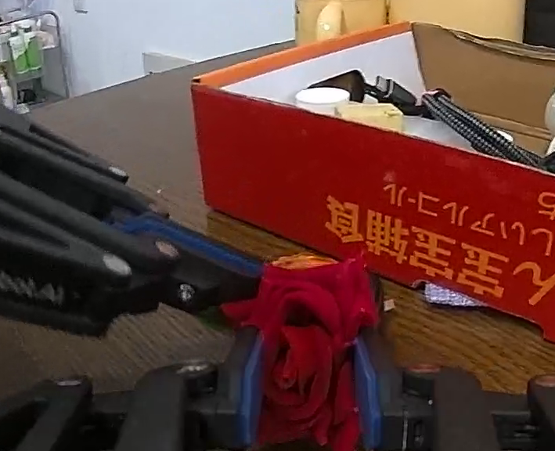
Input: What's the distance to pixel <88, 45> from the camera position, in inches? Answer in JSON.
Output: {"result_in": 65.2}
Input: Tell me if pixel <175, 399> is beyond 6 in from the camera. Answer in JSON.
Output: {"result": false}
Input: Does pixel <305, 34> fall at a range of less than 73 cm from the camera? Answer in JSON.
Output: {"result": true}
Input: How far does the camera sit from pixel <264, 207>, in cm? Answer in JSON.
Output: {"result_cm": 28.6}
